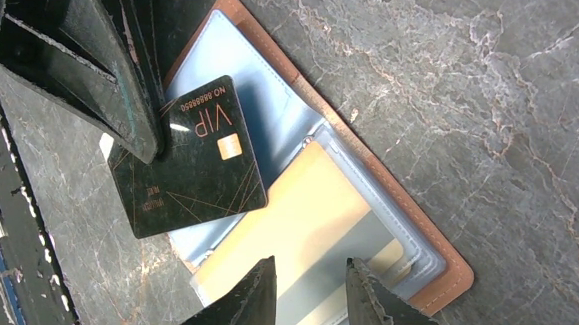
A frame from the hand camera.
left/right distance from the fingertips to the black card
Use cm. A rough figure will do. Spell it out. Left: five centimetres
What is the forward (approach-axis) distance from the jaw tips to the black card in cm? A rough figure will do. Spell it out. Five centimetres
